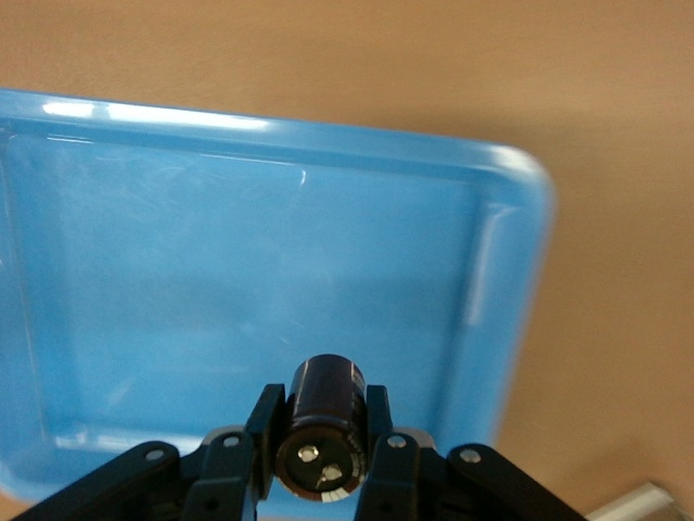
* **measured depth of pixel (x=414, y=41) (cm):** 22.6
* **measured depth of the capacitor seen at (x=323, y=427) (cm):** 12.6
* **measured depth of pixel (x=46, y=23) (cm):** 21.7
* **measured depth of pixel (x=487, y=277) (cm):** 26.0
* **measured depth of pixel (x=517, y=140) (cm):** 24.4
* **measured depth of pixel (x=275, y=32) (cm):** 22.2
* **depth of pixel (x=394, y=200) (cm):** 25.1
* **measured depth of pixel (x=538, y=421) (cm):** 30.7
